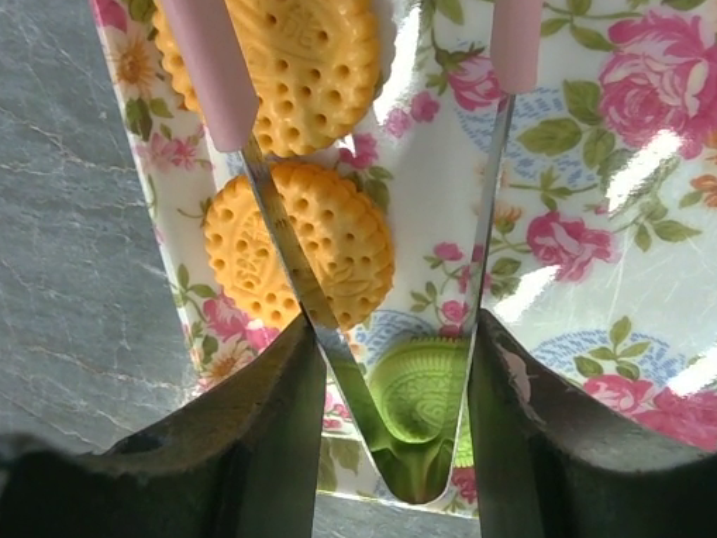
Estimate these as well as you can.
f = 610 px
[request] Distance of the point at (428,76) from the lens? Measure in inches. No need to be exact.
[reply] Around 5 inches.
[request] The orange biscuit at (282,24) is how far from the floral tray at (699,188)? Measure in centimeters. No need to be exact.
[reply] Around 9 centimeters.
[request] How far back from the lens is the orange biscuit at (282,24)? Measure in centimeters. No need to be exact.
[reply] Around 12 centimeters.
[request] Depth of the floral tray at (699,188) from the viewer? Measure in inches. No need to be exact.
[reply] Around 5 inches.
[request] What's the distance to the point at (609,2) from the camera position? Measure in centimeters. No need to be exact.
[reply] Around 11 centimeters.
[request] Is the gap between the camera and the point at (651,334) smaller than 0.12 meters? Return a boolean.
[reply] False
